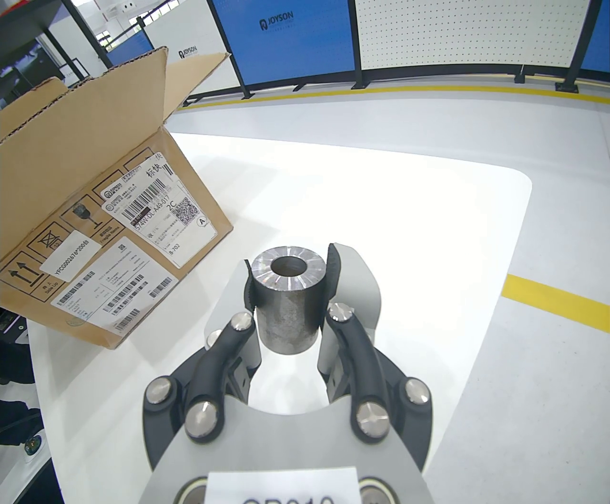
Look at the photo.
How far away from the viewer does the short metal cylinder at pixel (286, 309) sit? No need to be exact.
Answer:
11cm
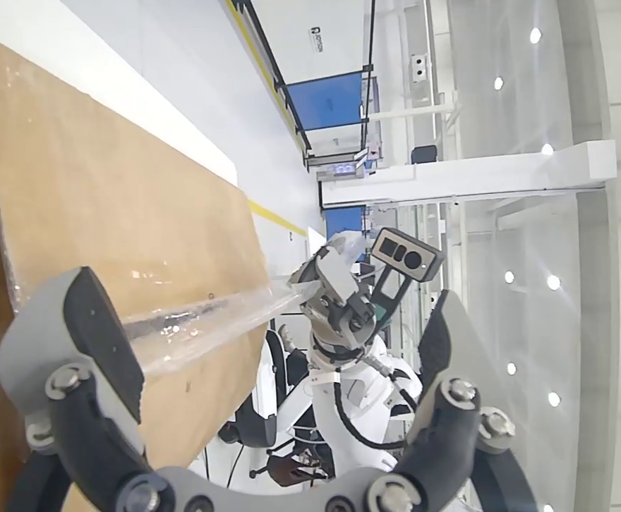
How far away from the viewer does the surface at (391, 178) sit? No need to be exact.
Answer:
736cm
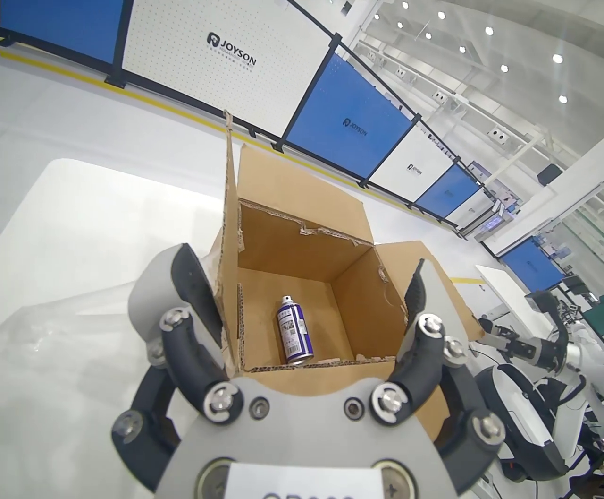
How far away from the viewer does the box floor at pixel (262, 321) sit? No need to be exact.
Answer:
40cm
